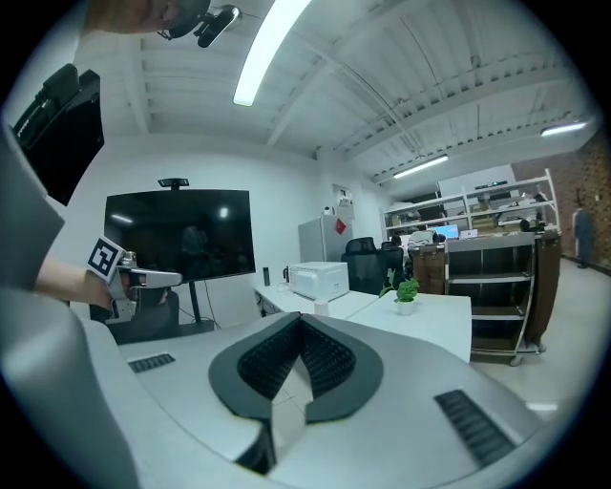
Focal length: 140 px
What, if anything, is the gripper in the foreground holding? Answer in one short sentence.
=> The gripper is not holding anything.
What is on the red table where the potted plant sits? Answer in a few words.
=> The table is white, not red.
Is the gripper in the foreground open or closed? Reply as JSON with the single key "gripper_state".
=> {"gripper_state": "open"}
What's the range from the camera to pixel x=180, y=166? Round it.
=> 1.3 m
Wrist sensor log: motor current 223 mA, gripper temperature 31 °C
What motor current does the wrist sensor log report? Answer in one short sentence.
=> The motor current is 223 mA.
